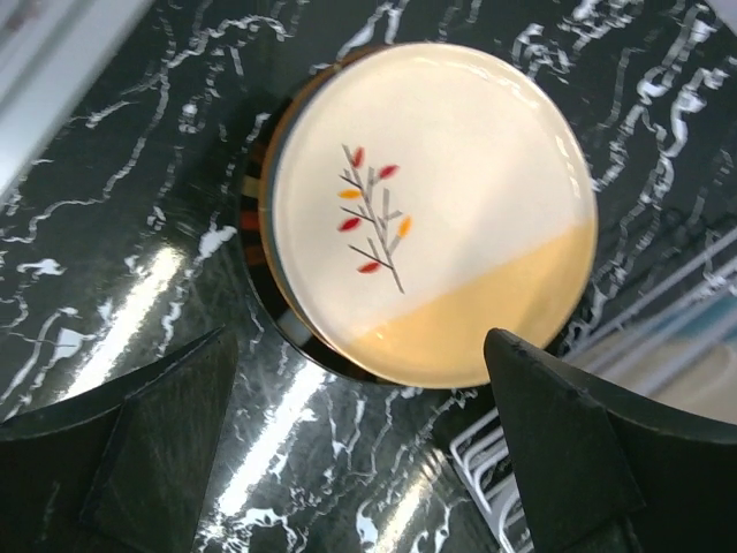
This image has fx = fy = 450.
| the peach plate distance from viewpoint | 27.3 centimetres. |
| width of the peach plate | 21.9 centimetres. |
